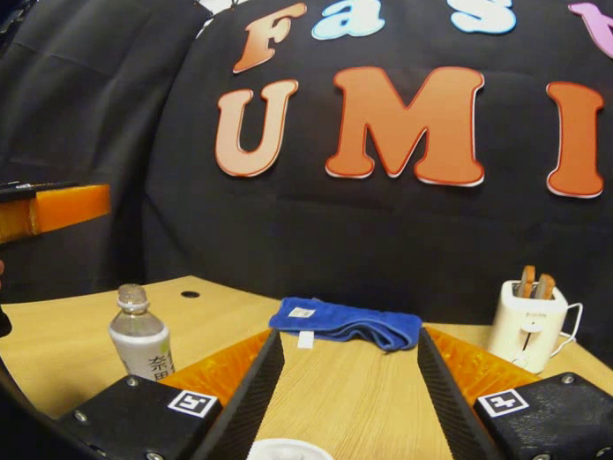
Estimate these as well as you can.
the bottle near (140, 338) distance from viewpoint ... 18 cm
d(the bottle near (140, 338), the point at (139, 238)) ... 90 cm
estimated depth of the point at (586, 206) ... 33 cm
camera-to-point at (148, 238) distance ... 98 cm
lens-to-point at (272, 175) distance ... 70 cm
